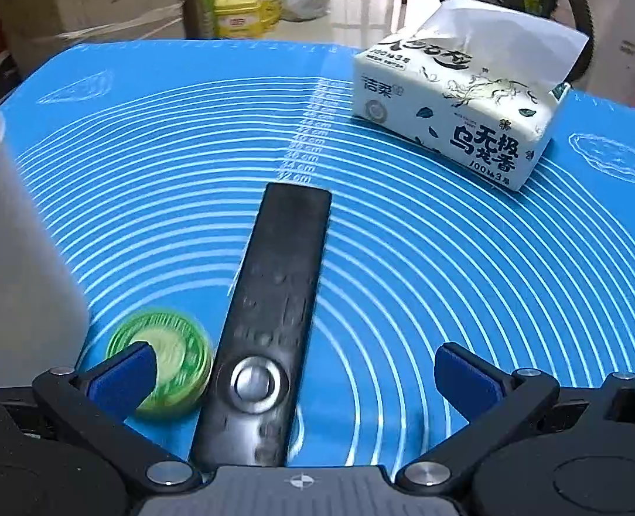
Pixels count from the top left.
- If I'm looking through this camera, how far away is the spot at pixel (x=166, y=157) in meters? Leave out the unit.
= 0.283
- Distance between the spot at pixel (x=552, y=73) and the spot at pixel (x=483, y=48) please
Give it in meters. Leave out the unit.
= 0.047
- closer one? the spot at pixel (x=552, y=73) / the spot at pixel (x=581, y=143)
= spot at pixel (x=552, y=73)
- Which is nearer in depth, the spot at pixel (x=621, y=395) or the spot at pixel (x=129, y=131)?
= spot at pixel (x=621, y=395)
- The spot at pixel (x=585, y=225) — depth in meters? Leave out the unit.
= 0.241
